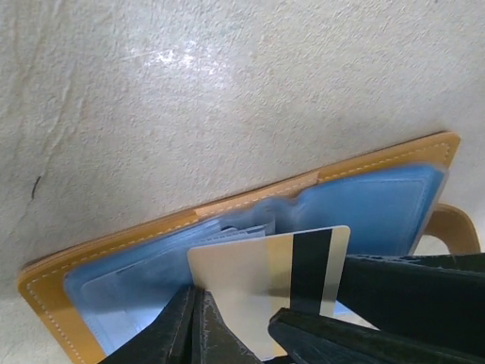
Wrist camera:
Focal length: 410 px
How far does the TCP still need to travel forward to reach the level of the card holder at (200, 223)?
The along-axis distance from the fingertips to the card holder at (200, 223) works out to 8 millimetres.

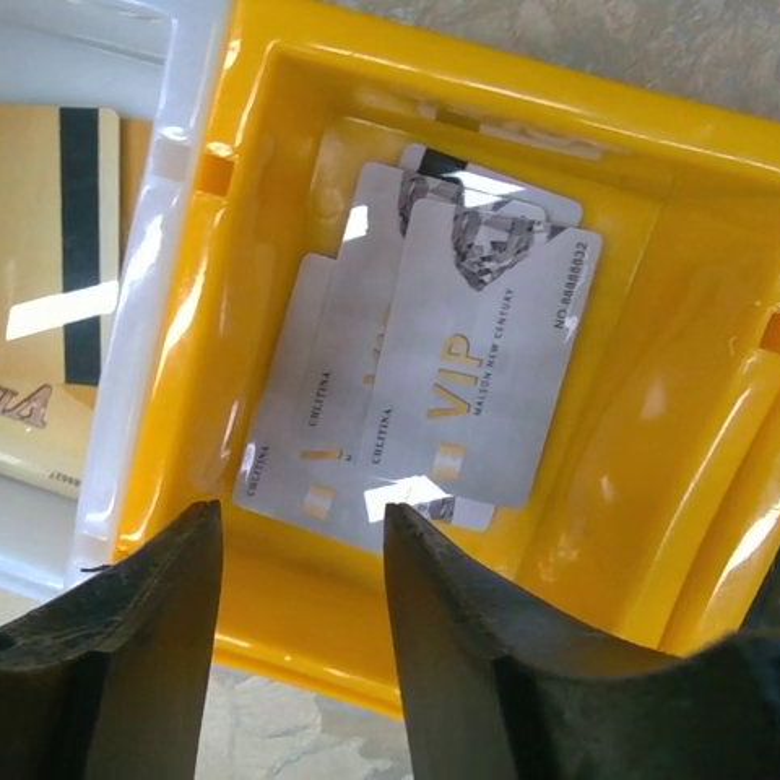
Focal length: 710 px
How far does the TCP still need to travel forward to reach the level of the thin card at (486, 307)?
The along-axis distance from the fingertips to the thin card at (486, 307) works out to 80 millimetres.

